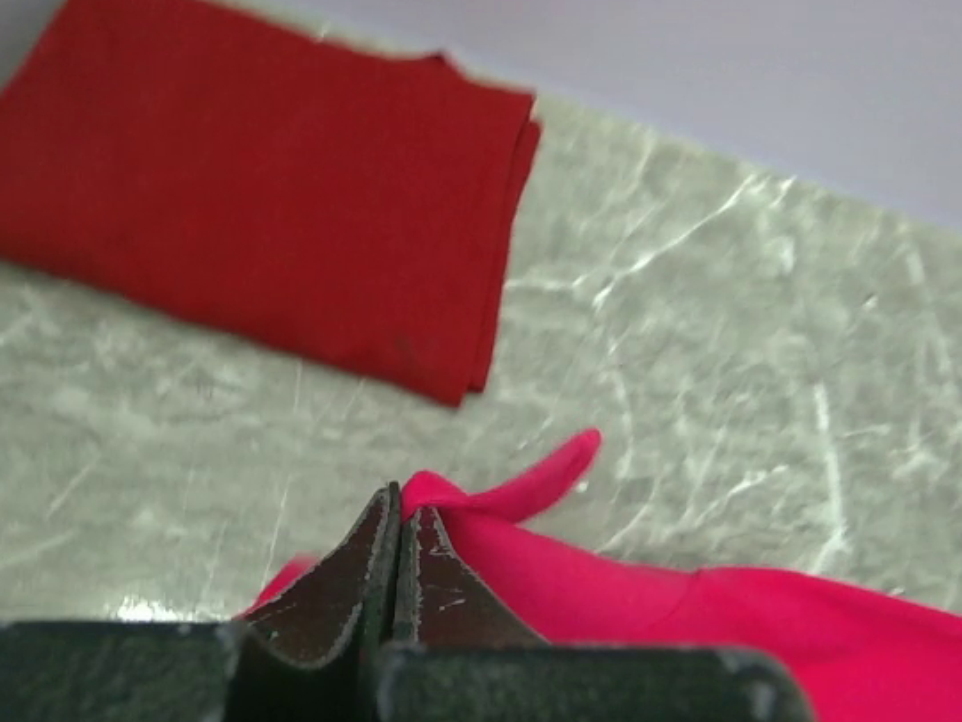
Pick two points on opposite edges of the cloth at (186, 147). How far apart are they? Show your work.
Physical size ≈ 26.5 cm
Endpoints: (4, 90), (507, 250)
Apparent size = √((507 - 4)² + (250 - 90)²) = 528 px
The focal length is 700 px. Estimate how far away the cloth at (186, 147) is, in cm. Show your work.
Depth = focal length · physical size / apparent size = 700 · 26.5 / 528 = 35.1 cm
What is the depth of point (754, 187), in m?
0.470
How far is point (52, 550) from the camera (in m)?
0.289
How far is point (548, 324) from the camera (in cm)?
38.8
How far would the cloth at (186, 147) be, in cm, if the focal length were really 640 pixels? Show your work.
Depth = focal length · physical size / apparent size = 640 · 26.5 / 528 = 32.1 cm
